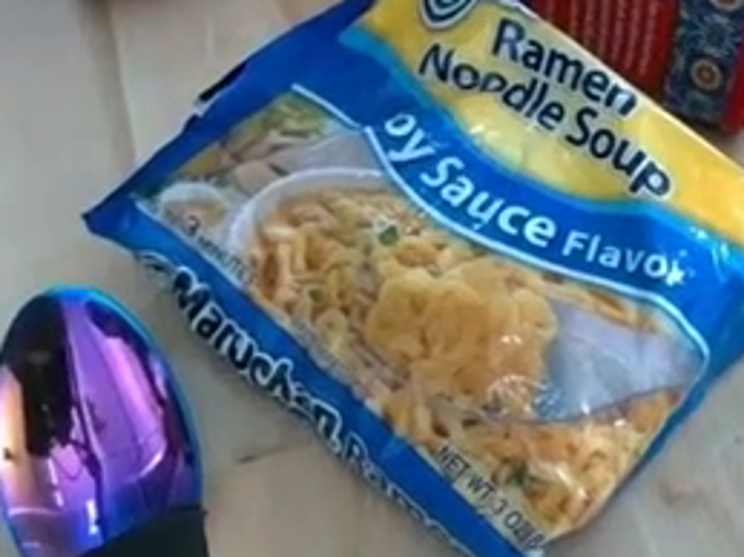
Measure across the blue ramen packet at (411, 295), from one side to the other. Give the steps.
Physical size ≈ 9.5 cm
Edges: (313, 425), (592, 60)
Apparent size = √((592 − 313)² + (425 − 60)²) = 459 px
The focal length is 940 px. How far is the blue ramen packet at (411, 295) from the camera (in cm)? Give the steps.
Distance = focal length × physical size ÷ apparent size = 940 × 9.5 ÷ 459 = 19.5 cm
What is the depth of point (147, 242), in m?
0.21
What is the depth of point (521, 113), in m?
0.20
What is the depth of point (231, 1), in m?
0.28
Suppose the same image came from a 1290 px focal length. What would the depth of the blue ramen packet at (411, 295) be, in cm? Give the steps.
Distance = focal length × physical size ÷ apparent size = 1290 × 9.5 ÷ 459 = 26.7 cm
